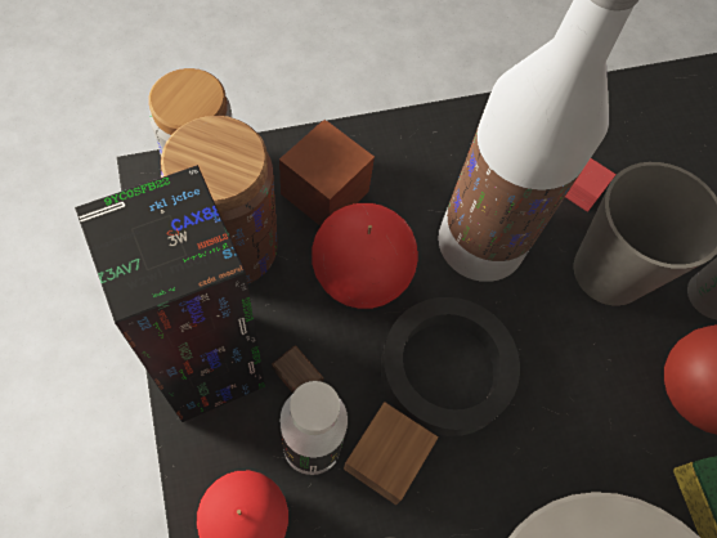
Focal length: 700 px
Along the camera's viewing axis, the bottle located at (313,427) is 41.6 cm out.
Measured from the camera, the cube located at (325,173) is 56.8 cm away.
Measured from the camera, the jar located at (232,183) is 46.2 cm away.
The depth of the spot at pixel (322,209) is 58.2 cm.
